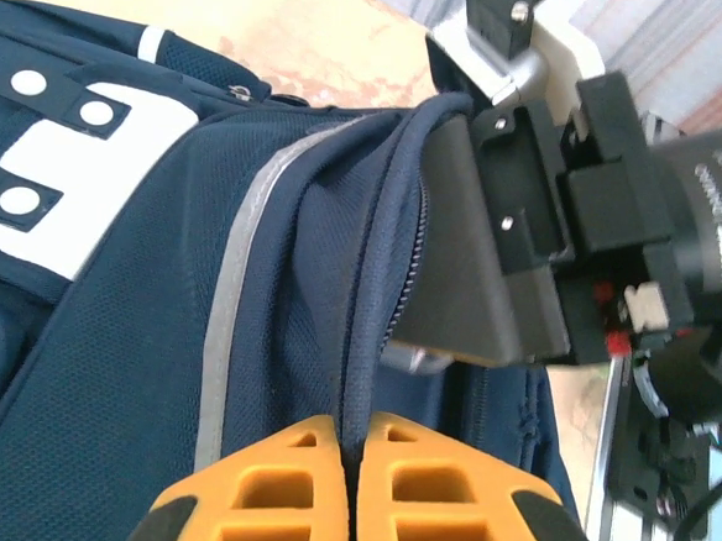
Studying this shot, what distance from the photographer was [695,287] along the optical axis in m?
0.125

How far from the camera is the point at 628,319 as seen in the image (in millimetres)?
115

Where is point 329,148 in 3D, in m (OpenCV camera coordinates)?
(-0.009, -0.033, 0.130)

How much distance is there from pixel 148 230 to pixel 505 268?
148 mm

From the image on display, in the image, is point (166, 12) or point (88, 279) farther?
point (166, 12)

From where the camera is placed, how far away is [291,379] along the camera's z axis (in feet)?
0.426

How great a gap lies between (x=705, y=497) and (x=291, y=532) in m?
0.394

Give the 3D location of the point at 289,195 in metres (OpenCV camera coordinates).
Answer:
(-0.019, -0.020, 0.130)

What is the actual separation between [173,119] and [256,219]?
5.76 inches

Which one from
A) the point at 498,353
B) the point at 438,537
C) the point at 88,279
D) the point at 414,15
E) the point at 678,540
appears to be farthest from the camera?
the point at 414,15

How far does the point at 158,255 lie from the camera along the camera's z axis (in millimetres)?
193

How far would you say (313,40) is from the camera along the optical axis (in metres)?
0.424

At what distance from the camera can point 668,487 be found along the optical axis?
1.101 ft

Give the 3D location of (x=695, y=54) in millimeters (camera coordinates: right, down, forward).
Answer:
(328, -212, 473)

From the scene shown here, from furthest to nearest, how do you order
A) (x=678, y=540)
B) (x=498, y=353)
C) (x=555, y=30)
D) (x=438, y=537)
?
(x=678, y=540) > (x=555, y=30) > (x=498, y=353) > (x=438, y=537)

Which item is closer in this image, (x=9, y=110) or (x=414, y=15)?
(x=9, y=110)

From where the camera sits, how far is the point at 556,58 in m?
0.150

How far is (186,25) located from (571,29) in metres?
0.342

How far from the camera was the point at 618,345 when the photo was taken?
0.122 metres

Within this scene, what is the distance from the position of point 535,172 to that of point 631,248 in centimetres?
2.9

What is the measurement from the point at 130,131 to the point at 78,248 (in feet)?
0.224

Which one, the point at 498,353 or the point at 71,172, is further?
the point at 71,172

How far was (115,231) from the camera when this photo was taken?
0.200 meters
